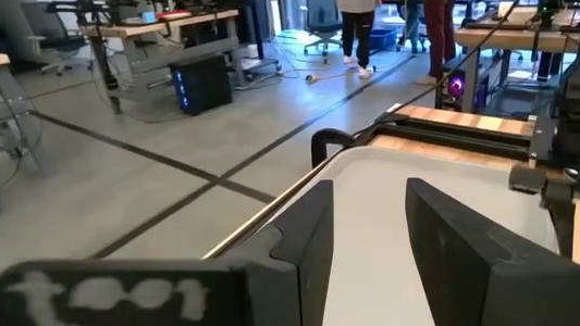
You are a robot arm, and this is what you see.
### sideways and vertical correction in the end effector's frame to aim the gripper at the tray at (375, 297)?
It's 2.9 centimetres to the right and 25.5 centimetres down in the gripper's frame.

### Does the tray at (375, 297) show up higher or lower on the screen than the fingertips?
The tray at (375, 297) is lower in the image.

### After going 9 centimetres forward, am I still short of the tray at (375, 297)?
Yes.

